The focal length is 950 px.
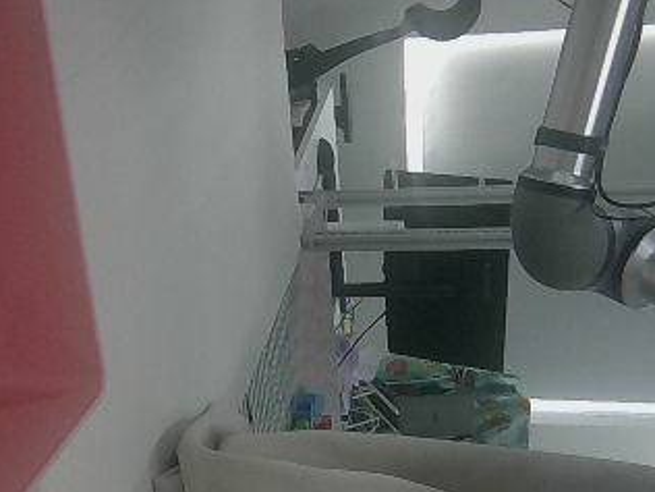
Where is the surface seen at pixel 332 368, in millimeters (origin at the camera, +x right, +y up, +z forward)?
(12, -273, 2123)

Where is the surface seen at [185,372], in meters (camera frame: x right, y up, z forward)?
(-0.159, -0.142, 1.056)

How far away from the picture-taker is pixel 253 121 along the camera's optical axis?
4.617 feet

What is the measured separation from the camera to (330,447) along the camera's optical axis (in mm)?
991

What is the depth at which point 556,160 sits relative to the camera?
1.189 metres

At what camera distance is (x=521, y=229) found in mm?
1235

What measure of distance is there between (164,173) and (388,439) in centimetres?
36.7

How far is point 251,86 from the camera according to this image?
1.410 m

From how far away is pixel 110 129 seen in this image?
85.0 cm

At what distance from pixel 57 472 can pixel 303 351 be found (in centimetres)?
107.9

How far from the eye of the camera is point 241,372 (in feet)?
4.293

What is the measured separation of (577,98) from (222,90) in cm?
43.2

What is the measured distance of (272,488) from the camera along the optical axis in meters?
0.898

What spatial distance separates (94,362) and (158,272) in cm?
42.2

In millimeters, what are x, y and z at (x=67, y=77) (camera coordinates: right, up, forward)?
(-207, 134, 761)

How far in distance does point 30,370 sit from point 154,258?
0.411m

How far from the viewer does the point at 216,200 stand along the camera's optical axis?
1204mm
